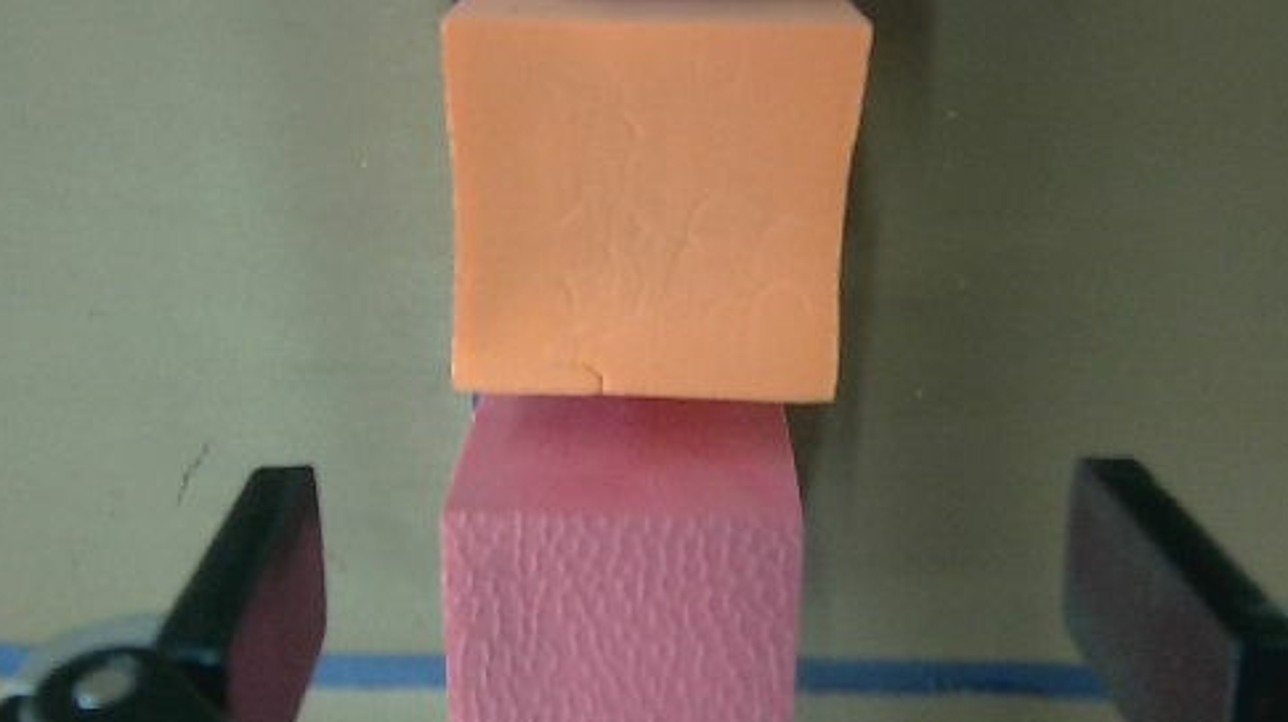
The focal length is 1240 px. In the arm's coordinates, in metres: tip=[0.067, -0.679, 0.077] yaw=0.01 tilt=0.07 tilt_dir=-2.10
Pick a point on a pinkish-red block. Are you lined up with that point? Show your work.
Pinkish-red block: pixel (620, 534)
Where the gripper would land: (690, 376)
Gap right in the picture ≈ -0.011 m
Gap up in the picture ≈ -0.028 m
Picture right, in the arm's axes = (cos(yaw), sin(yaw)) = (cos(0.01), sin(0.01)) = (1.000, 0.010)
Picture up, in the arm's axes = (-sin(yaw), cos(yaw)) = (-0.010, 1.000)
Move = gap right * picture right + gap up * picture up = -0.011 * (1.000, 0.010) + (-0.028) * (-0.010, 1.000) = (-0.011, -0.028) m
Goal = tip + move = (0.067, -0.679) + (-0.011, -0.028) = (0.056, -0.707) m
Distance to move = sqrt((-0.011)^2 + (-0.028)^2) = 0.030 m
Lined up (within 0.02 m)? 0.030 >= 0.02, so no
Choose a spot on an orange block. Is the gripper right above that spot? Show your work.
Orange block: pixel (654, 123)
Where the gripper would land: (690, 376)
Gap right in the picture ≈ -0.005 m
Gap up in the picture ≈ 0.041 m
Picture right, in the arm's axes = (cos(yaw), sin(yaw)) = (cos(0.01), sin(0.01)) = (1.000, 0.010)
Picture up, in the arm's axes = (-sin(yaw), cos(yaw)) = (-0.010, 1.000)
Move = gap right * picture right + gap up * picture up = -0.005 * (1.000, 0.010) + 0.041 * (-0.010, 1.000) = (-0.005, 0.041) m
Goal = tip + move = (0.067, -0.679) + (-0.005, 0.041) = (0.062, -0.638) m
Distance to move = sqrt((-0.005)^2 + 0.041^2) = 0.041 m
Lined up (within 0.02 m)? 0.041 >= 0.02, so no
